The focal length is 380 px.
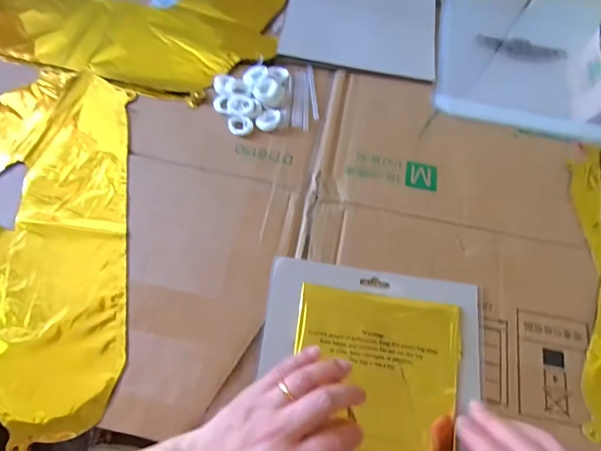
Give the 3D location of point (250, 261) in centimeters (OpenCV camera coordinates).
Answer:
(-4.8, 3.4, 36.8)

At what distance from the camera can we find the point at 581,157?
0.442 meters

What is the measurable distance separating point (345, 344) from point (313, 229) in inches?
4.50

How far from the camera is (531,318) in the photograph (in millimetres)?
366

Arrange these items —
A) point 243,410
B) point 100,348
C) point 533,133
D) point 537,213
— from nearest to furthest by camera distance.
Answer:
point 243,410, point 100,348, point 537,213, point 533,133

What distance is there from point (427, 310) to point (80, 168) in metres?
0.378

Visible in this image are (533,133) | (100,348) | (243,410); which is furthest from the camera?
(533,133)

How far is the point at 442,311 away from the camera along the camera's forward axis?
0.355m

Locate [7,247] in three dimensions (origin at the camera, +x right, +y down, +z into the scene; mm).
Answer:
(-279, 21, 357)

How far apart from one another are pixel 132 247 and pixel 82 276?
2.31 inches

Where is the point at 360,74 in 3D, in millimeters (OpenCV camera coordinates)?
(73, -187, 475)

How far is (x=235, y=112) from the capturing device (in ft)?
1.414

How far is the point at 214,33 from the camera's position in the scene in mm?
488

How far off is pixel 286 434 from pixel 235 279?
5.62 inches

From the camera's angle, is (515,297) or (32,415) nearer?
(32,415)

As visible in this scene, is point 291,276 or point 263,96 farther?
point 263,96

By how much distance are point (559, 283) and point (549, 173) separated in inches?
4.98

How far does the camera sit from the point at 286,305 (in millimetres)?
350

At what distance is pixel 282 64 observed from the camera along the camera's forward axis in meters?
0.468

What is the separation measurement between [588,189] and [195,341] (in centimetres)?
43.6

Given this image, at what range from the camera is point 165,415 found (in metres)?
0.318

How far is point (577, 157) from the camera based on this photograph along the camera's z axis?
0.441 m

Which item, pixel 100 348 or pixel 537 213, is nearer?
pixel 100 348
